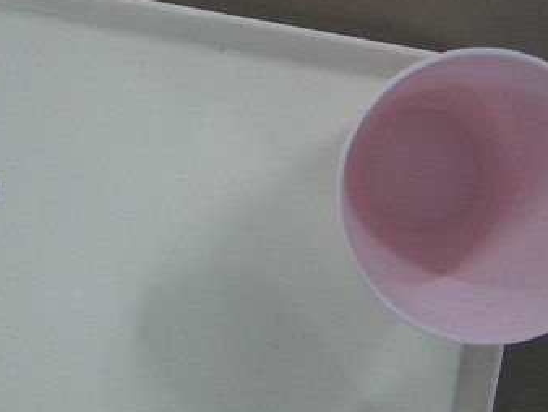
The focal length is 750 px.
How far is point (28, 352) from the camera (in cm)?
27.6
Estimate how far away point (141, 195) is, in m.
0.28
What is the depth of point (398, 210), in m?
0.27
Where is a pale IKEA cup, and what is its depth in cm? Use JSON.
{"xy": [487, 180], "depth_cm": 26.7}
